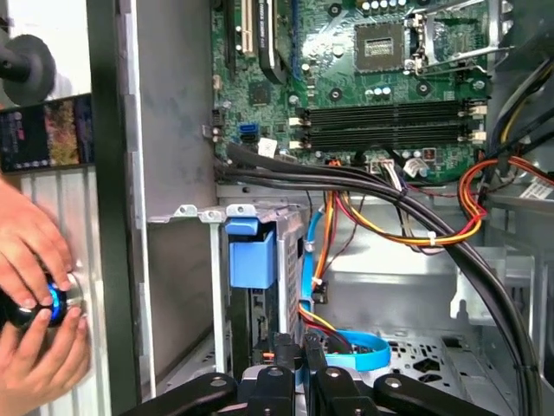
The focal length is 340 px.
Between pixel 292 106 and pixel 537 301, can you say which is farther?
pixel 292 106

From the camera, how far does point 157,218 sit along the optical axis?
21.0 centimetres

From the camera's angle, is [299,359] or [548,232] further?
[548,232]

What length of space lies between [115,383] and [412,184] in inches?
10.65

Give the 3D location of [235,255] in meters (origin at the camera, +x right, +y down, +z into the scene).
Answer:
(-0.024, 0.025, 0.195)

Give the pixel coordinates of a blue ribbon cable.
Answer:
(375, 358)

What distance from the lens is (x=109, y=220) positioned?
19.4cm

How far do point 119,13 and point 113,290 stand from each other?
155 millimetres

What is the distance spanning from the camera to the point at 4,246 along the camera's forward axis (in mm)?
362

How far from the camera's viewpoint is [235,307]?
202mm

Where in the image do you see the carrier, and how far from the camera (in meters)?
[252,261], 0.193 meters

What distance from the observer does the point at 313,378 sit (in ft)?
0.383

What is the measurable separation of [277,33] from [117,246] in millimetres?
188

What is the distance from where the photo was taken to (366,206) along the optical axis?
33.1 cm

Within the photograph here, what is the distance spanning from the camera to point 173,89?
0.904 ft

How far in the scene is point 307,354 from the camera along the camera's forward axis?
13.8cm

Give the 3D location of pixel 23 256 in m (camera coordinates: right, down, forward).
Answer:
(-0.275, 0.048, 0.367)

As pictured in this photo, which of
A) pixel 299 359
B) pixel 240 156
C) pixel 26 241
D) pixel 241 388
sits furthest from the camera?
pixel 26 241

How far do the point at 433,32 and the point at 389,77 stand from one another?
0.047m
